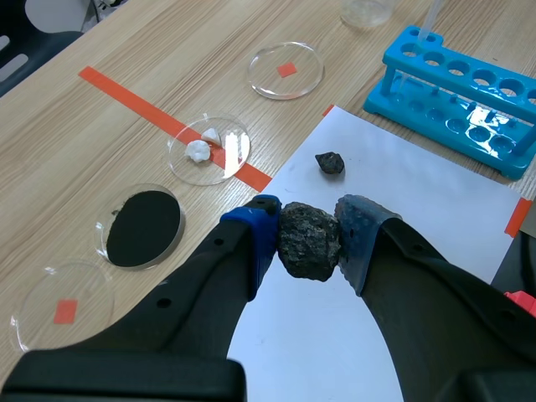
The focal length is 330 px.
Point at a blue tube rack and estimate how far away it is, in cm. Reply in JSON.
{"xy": [436, 105], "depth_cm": 33.6}
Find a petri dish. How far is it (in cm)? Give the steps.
Position in the image: (286, 70)
Edge pixels: (248, 70), (323, 70)
Span in the image = 323 - 248 = 75 px
Real span ~ 9.2 cm
Distance from the camera = focal length * real span / span in the image = 330 * 9.2 / 75 = 40.5 cm
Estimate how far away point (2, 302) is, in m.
0.305
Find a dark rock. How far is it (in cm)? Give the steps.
Position in the image: (307, 240)
Edge pixels: (303, 277), (313, 208)
Span in the image = sqrt((313 - 303)**2 + (277 - 208)**2) = 70 px
Real span ~ 2.8 cm
Distance from the camera = focal length * real span / span in the image = 330 * 2.8 / 70 = 13.2 cm
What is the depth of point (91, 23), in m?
1.529
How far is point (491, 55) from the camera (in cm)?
37.7
